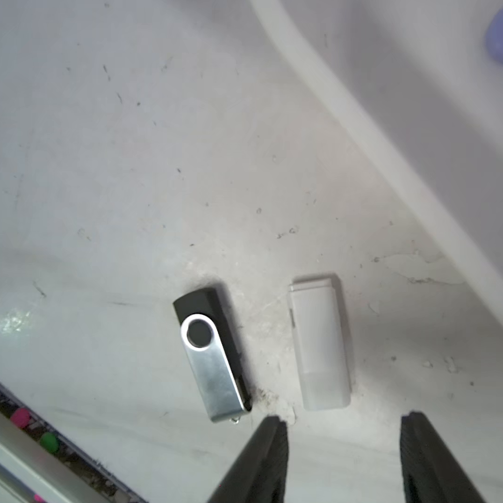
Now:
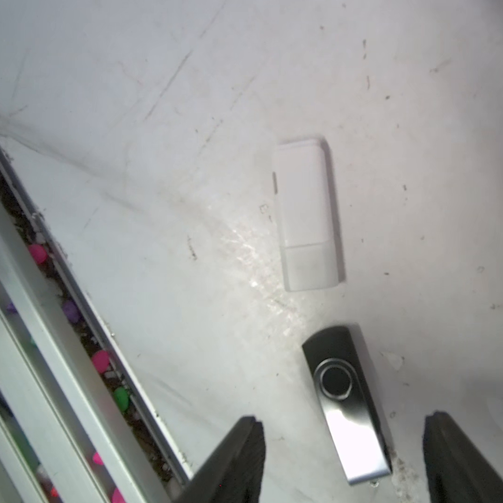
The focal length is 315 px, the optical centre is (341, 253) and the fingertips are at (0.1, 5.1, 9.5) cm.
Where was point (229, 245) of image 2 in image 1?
[68, 274]
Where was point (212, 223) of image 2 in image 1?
[47, 262]
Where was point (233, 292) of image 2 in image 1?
[84, 309]
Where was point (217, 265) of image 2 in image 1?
[66, 294]
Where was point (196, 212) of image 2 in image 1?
[31, 258]
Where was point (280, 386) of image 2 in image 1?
[149, 371]
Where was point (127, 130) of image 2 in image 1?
out of view
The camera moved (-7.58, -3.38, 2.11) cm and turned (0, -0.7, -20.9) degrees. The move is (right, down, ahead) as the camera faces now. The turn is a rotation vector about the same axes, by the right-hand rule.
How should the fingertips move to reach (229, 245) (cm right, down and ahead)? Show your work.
Match in image 1: (68, 274)
Lens distortion: small
Without the rotation = (68, 274) rotated by (0, 0.7, 20.9) degrees = (85, 177)
Disparity in x = 85 − 229 = -144 px
Pixels from centre = 85 − 341 = -256 px
Depth = (focal length × move right − pixels from centre × move ahead) / disparity = (315 × (-7.58) − (-256) × 2.11) / (-144) = (-2387.7 − (-540.16)) / (-144) = -1847.54 / (-144) = 12.8 cm
Right of the camera = (x − centre x) × depth / focal length = (229 − 341) × 12.8 / 315 = -4.6 cm
Down from the camera = (y − centre y) × depth / focal length = (245 − 253) × 12.8 / 315 = -0.3 cm
From the fingertips = (right, down, depth) − fingertips = (-4.6, -0.3, 12.8) − (0.1, 5.1, 9.5) = (-4.7, -5.4, 3.3) cm
Between the fingers? no
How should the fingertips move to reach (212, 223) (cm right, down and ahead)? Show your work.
Match in image 1: (47, 262)
Lens distortion: small
Without the rotation = (47, 262) rotated by (0, 0.7, 20.9) degrees = (70, 158)
Disparity in x = 70 − 212 = -142 px
Pixels from centre = 70 − 341 = -271 px
Depth = (focal length × move right − pixels from centre × move ahead) / disparity = (315 × (-7.58) − (-271) × 2.11) / (-142) = (-2387.7 − (-571.81)) / (-142) = -1815.89 / (-142) = 12.8 cm
Right of the camera = (x − centre x) × depth / focal length = (212 − 341) × 12.8 / 315 = -5.2 cm
Down from the camera = (y − centre y) × depth / focal length = (223 − 253) × 12.8 / 315 = -1.2 cm
From the fingertips = (right, down, depth) − fingertips = (-5.2, -1.2, 12.8) − (0.1, 5.1, 9.5) = (-5.3, -6.3, 3.3) cm
Between the fingers? no
